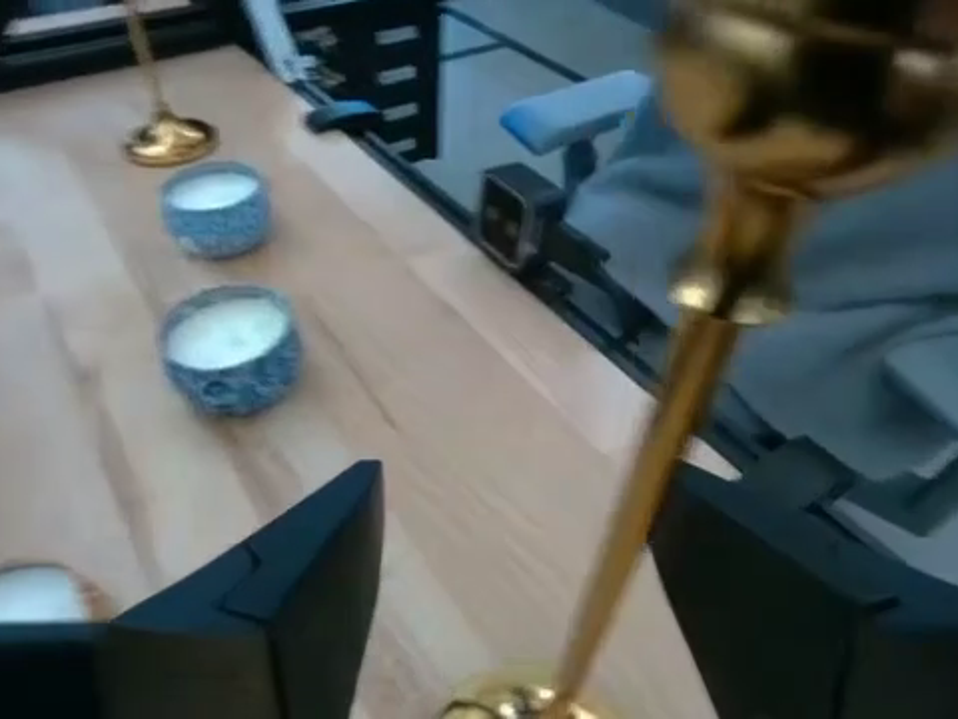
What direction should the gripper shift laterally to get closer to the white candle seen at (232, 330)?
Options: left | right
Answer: left
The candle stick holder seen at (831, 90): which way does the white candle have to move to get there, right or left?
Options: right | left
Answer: right
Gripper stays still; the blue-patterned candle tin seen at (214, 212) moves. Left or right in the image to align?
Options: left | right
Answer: right
